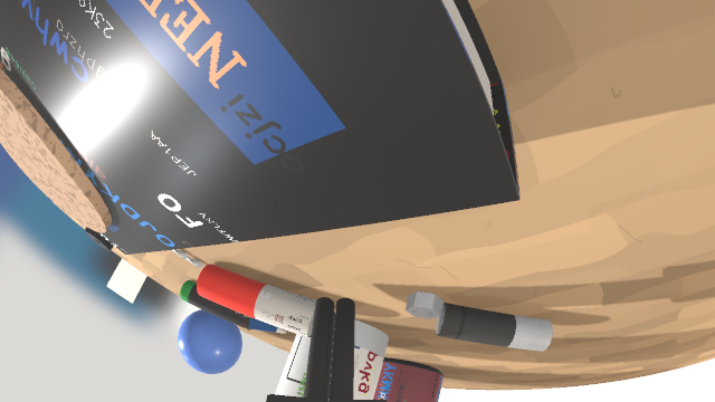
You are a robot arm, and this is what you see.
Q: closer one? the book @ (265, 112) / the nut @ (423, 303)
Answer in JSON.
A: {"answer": "book"}
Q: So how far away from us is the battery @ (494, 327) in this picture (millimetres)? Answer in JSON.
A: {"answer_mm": 109}
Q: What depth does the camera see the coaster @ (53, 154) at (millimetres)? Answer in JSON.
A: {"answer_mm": 52}
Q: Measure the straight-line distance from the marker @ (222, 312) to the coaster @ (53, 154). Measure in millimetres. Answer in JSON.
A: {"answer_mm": 199}
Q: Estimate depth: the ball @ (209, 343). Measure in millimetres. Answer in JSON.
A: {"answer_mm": 264}
